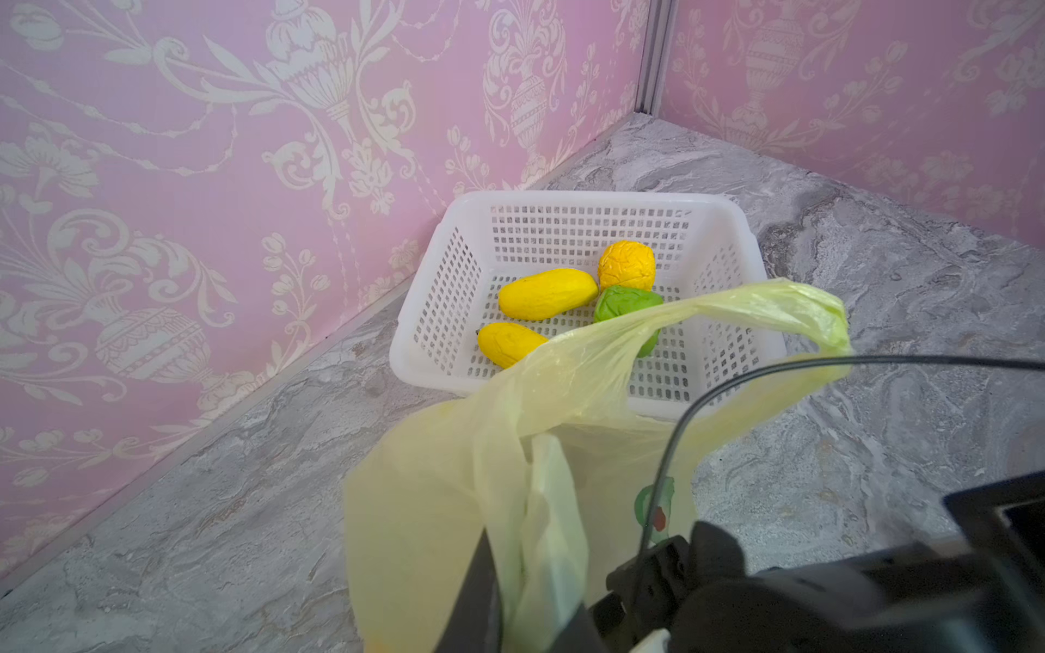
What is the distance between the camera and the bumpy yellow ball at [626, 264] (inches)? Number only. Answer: 16.8
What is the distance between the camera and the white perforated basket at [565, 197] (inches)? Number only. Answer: 17.9
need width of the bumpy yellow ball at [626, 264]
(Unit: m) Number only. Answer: 0.066
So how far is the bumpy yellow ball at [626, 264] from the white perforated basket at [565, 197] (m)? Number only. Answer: 0.109
